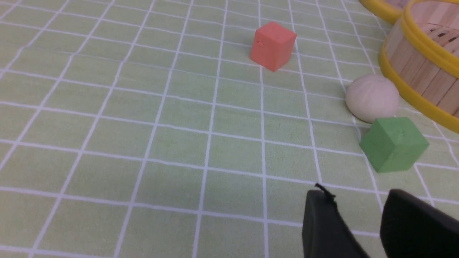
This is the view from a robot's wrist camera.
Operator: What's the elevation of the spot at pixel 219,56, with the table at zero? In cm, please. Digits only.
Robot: 0.0
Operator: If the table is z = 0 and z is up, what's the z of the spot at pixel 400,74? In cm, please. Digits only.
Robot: 1.8
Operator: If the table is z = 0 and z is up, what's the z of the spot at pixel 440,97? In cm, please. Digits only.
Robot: 2.4
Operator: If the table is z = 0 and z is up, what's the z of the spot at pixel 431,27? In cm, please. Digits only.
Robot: 2.5
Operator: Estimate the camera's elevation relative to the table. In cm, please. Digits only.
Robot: 20.3
